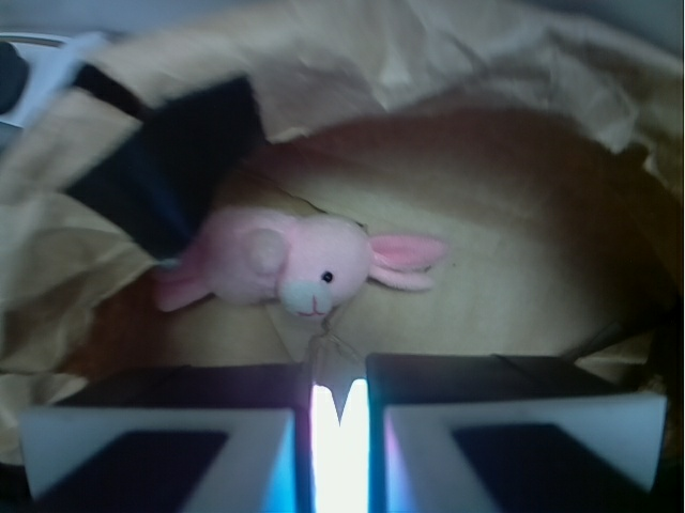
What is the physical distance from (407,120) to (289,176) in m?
0.05

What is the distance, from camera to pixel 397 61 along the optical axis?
6.7cm

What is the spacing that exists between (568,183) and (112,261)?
6.21 inches

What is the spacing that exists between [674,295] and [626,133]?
4.55 inches

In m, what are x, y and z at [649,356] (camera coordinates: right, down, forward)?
(0.145, 0.043, 0.144)

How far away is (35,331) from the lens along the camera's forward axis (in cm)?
6.8

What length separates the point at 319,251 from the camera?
0.394ft

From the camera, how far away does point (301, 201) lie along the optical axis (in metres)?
0.15

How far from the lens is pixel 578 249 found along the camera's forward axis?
0.493ft

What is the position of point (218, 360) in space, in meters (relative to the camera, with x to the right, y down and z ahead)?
(-0.048, 0.044, 0.157)

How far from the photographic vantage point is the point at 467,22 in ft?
0.21

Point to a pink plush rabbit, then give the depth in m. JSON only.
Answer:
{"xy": [288, 262], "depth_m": 0.119}

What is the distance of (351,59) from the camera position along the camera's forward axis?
66 mm

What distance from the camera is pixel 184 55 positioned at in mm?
58

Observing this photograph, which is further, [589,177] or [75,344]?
[589,177]

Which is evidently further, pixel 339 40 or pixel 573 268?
pixel 573 268

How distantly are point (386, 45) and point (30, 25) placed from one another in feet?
0.72

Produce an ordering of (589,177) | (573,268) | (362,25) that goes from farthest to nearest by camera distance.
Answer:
(573,268) → (589,177) → (362,25)
